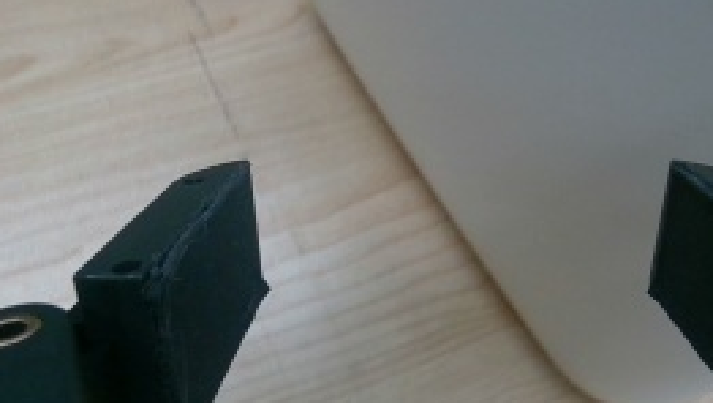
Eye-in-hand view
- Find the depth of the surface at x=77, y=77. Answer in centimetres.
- about 25.5 cm
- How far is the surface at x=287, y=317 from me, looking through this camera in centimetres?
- about 20.4 cm
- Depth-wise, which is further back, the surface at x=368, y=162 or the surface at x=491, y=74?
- the surface at x=368, y=162
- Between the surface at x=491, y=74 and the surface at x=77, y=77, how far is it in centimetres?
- about 17.2 cm
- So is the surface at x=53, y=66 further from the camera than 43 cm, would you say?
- no
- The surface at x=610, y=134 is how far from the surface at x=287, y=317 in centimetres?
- about 12.1 cm
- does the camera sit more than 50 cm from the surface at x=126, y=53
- no
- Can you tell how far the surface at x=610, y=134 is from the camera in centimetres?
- about 13.6 cm
